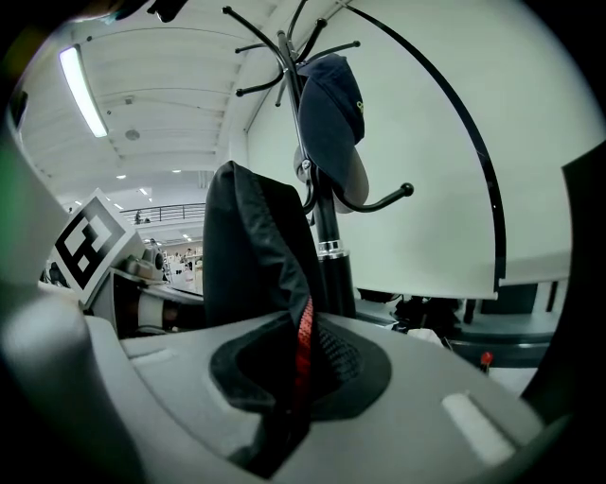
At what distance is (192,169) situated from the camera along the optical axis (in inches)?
85.30

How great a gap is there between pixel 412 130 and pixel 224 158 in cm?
243.3

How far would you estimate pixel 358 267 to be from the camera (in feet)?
1.893

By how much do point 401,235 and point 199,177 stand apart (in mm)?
7649

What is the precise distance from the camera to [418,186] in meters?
0.362

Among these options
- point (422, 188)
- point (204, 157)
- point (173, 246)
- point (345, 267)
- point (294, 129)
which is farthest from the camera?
point (173, 246)

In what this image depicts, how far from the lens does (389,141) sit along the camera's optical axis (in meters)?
0.398

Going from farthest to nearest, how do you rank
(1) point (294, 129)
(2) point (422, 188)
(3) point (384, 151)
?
(1) point (294, 129) > (3) point (384, 151) > (2) point (422, 188)

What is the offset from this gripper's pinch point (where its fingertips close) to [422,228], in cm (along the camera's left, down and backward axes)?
(-37.4, -9.4, -26.2)

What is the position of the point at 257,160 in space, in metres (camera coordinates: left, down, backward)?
(0.500, -0.861, -1.355)

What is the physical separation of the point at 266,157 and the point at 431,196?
128.5cm

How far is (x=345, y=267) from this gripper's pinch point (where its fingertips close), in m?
0.104

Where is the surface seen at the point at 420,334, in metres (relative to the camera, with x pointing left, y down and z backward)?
(-0.439, 0.351, -0.392)

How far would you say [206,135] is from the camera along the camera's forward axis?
1.775 meters

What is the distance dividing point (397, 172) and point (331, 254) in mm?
432

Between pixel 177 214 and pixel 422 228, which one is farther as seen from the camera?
pixel 177 214

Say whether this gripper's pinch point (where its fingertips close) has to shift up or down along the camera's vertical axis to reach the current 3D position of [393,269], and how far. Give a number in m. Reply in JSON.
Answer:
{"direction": "down", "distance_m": 0.049}

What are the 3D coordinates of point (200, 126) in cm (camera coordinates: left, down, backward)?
(158.5, -176.0, -153.0)

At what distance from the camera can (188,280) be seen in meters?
2.699

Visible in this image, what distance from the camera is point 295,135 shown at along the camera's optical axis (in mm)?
809

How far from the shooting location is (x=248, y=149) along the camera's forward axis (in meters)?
1.573

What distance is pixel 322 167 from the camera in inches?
5.57

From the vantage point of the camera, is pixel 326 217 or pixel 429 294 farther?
pixel 429 294

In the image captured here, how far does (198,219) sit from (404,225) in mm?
8243

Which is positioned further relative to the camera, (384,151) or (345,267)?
(384,151)

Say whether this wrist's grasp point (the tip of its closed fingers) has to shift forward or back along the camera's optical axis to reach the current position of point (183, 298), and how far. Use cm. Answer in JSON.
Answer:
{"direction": "back", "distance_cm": 2.4}

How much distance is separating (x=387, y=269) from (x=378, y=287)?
8.6cm
